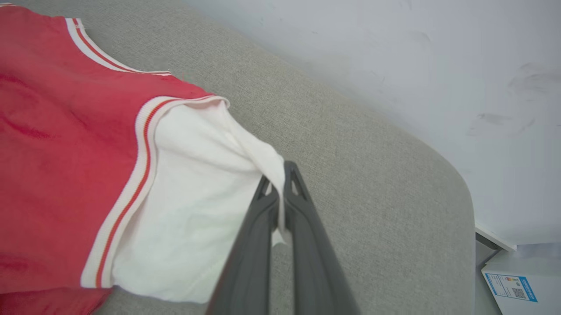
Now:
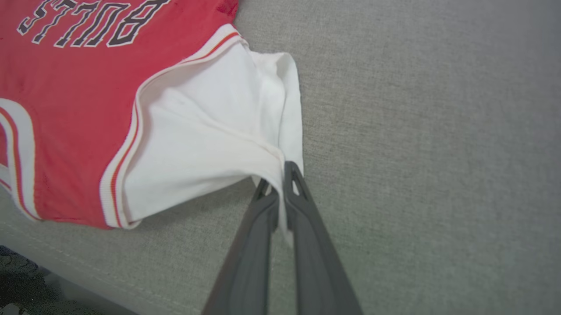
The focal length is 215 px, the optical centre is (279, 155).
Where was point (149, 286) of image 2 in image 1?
out of view
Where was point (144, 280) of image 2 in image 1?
out of view
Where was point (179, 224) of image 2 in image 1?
out of view
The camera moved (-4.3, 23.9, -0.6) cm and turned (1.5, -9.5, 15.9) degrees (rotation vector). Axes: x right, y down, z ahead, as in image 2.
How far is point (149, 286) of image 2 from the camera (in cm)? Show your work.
Match in image 1: out of view, so can't triangulate
Estimated depth ≈ 12.6 cm
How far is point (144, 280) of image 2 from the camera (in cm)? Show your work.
Match in image 1: out of view, so can't triangulate
Estimated depth ≈ 12.6 cm
